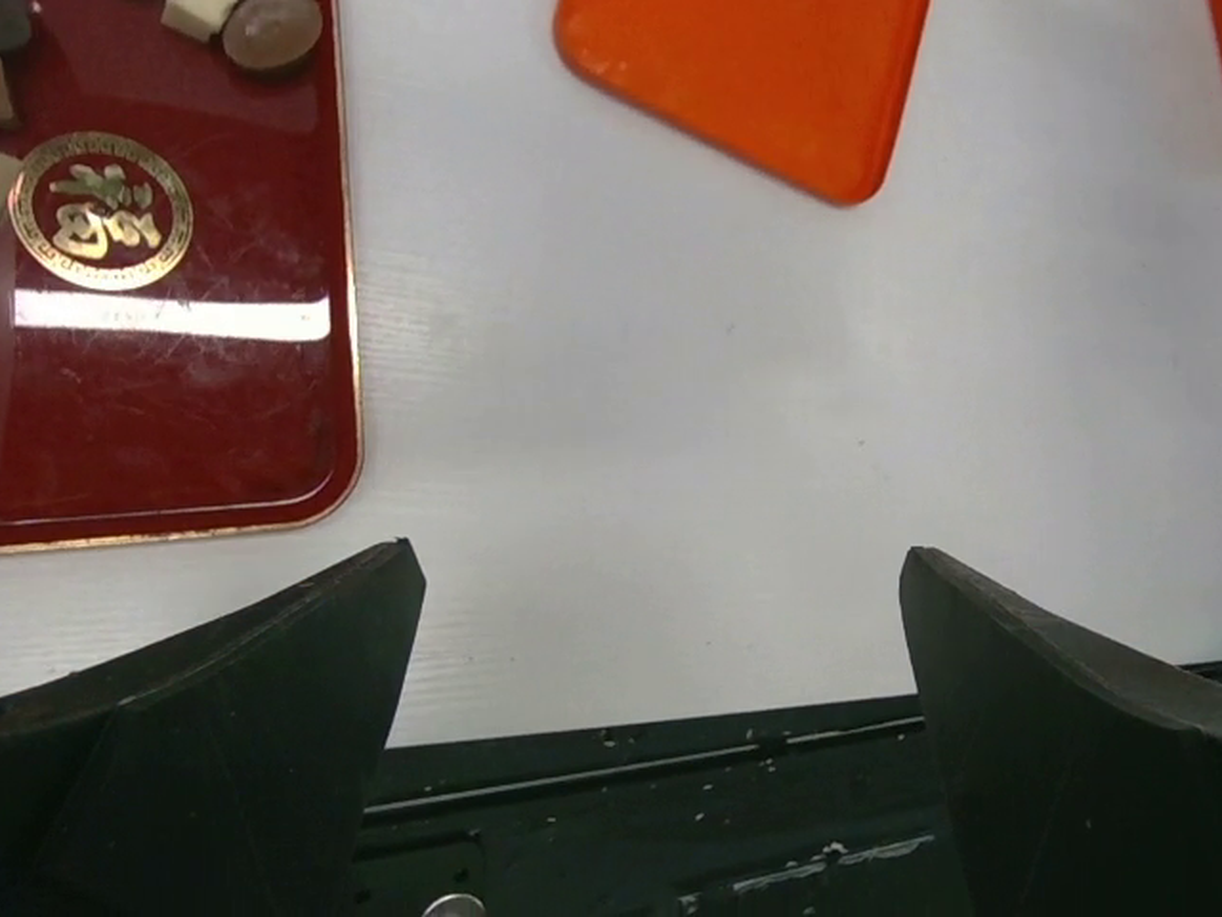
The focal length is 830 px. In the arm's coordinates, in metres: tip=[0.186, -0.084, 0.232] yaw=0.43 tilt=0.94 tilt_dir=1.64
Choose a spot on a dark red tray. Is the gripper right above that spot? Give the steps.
Dark red tray: at (155, 421)
Where the gripper would land: (454, 492)
Gap right in the picture ~ -0.111 m
Gap up in the picture ~ 0.030 m
Picture right, in the arm's axes = (cos(yaw), sin(yaw)) = (cos(0.43), sin(0.43)) = (0.909, 0.417)
Picture up, in the arm's axes = (-sin(yaw), cos(yaw)) = (-0.417, 0.909)
Move = gap right * picture right + gap up * picture up = -0.111 * (0.909, 0.417) + 0.030 * (-0.417, 0.909) = (-0.113, -0.019) m
Target = tip + move = (0.186, -0.084) + (-0.113, -0.019) = (0.073, -0.103) m
Length of the move = sqrt((-0.113)**2 + (-0.019)**2) = 0.115 m
Lined up (within 0.02 m)? 0.115 >= 0.02, so no
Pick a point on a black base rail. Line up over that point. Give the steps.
Black base rail: at (632, 803)
Where the gripper would land: (454, 492)
Gap right in the picture ~ 0.082 m
Gap up in the picture ~ -0.152 m
Picture right, in the arm's axes = (cos(yaw), sin(yaw)) = (cos(0.43), sin(0.43)) = (0.909, 0.417)
Picture up, in the arm's axes = (-sin(yaw), cos(yaw)) = (-0.417, 0.909)
Move = gap right * picture right + gap up * picture up = 0.082 * (0.909, 0.417) + (-0.152) * (-0.417, 0.909) = (0.138, -0.104) m
Target = tip + move = (0.186, -0.084) + (0.138, -0.104) = (0.324, -0.188) m
Length of the move = sqrt(0.138**2 + (-0.104)**2) = 0.173 m
Lined up already (within 0.02 m)? 0.173 >= 0.02, so no
